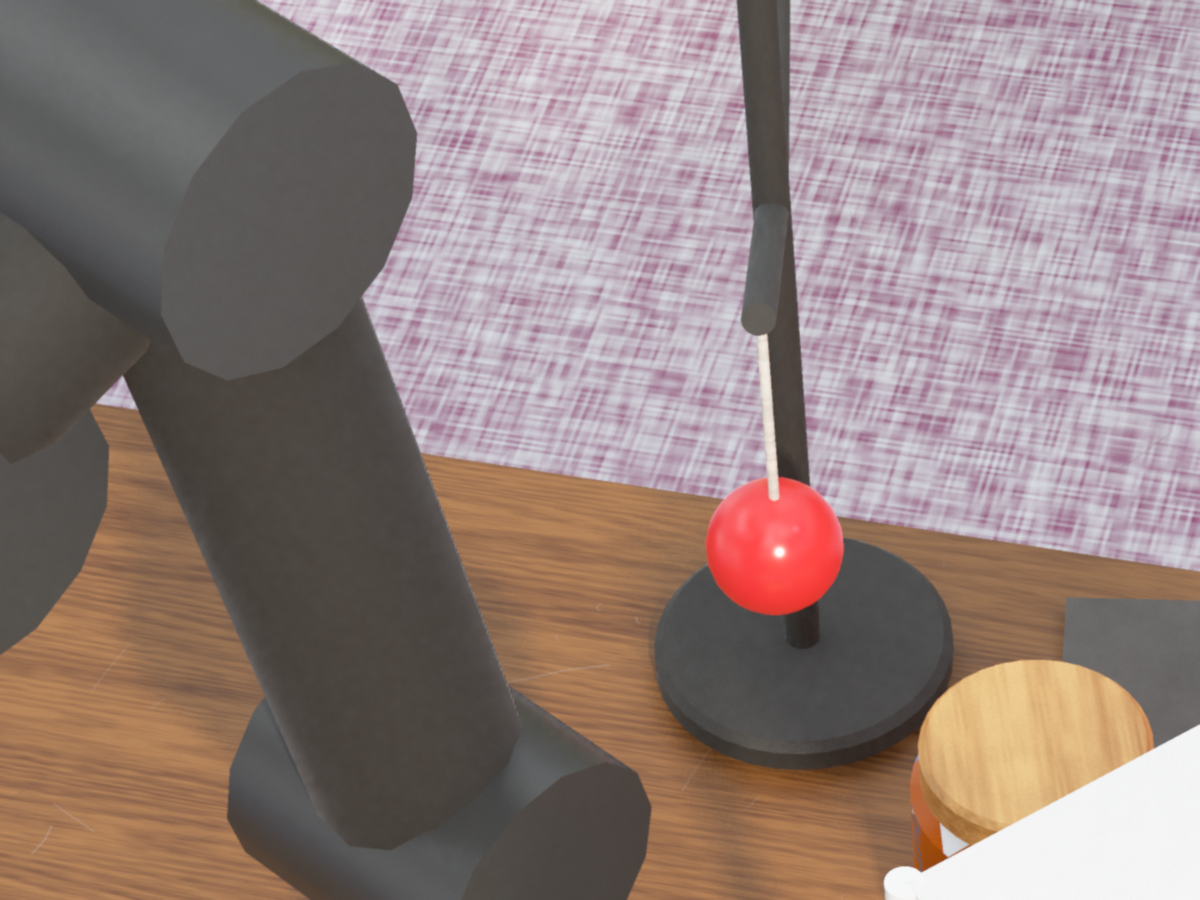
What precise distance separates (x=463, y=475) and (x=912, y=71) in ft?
4.219

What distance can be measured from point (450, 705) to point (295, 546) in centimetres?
9.3

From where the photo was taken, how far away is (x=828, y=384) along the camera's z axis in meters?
2.852

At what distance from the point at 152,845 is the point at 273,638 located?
14.49 inches

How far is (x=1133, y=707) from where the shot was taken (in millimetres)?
1510

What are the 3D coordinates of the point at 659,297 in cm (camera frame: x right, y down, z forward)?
(3.5, -8.9, 291.4)

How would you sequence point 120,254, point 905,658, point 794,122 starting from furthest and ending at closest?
point 794,122, point 905,658, point 120,254

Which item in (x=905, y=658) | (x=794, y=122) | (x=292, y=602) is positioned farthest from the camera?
(x=794, y=122)

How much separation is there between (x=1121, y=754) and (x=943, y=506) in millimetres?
1282

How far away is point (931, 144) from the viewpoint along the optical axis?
2990mm

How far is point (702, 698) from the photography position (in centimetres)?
169.3

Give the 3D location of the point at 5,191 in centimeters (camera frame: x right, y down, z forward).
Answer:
(-14.2, -6.2, 119.9)

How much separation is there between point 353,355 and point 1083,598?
520mm

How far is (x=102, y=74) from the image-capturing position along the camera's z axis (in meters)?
1.179

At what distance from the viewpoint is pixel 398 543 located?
1.313 metres

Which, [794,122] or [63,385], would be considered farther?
[794,122]

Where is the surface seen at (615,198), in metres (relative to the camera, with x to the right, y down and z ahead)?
(0.009, -0.149, 2.978)

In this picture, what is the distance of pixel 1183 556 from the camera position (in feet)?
8.977

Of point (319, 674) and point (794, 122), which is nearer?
point (319, 674)

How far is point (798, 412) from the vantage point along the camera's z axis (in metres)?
1.628

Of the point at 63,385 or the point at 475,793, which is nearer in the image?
the point at 63,385

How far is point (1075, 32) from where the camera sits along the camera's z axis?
3.052 m

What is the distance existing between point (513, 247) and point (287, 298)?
5.747 feet
